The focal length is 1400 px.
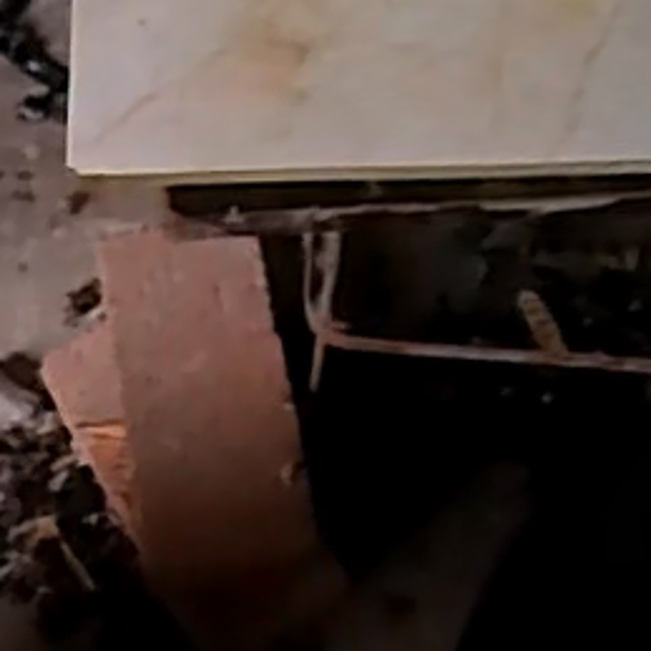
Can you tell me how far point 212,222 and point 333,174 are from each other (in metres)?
0.043

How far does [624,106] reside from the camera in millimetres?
472

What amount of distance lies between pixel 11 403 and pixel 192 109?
453mm

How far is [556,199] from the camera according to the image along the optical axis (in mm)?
473

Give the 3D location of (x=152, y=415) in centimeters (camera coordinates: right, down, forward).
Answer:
(-9.6, 5.0, 77.3)

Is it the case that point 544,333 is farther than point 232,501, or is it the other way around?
point 544,333

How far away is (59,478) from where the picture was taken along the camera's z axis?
0.841 meters

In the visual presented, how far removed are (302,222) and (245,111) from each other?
40 mm

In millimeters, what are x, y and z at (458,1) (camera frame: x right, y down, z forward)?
(44, -109, 484)

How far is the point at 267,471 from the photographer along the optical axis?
77.0 centimetres

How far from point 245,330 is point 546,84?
14.12 inches

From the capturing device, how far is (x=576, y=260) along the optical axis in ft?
2.960

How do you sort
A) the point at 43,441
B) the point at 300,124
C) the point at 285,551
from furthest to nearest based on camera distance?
the point at 43,441 → the point at 285,551 → the point at 300,124

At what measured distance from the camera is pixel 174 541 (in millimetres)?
754

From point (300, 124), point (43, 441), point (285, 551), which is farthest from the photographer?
point (43, 441)

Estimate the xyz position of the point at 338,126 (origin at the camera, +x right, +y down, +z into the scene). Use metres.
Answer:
(0.004, -0.064, 0.458)

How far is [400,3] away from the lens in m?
0.484

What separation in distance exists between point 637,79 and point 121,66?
6.69 inches

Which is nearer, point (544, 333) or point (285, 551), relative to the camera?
point (285, 551)

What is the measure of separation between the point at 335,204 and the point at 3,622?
44.8cm

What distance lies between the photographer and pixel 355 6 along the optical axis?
0.482m

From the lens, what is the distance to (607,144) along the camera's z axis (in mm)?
464

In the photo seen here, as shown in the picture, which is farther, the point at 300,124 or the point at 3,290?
the point at 3,290
